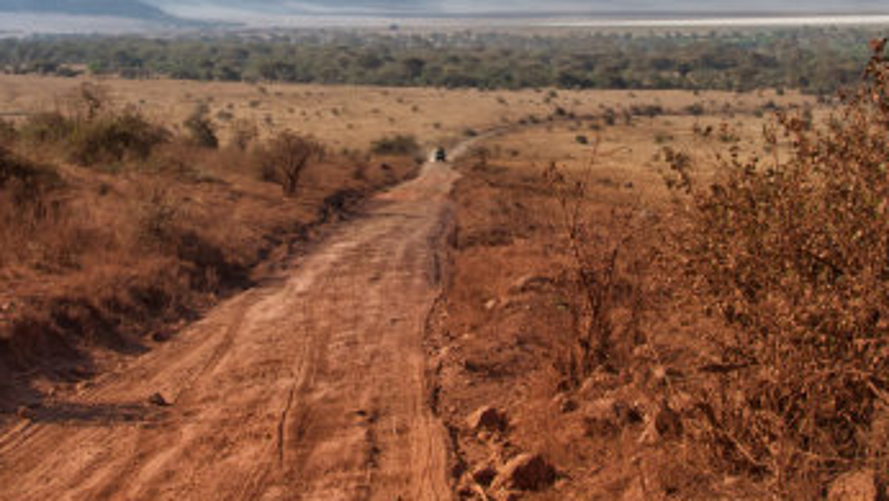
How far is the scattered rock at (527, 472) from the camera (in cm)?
700.4
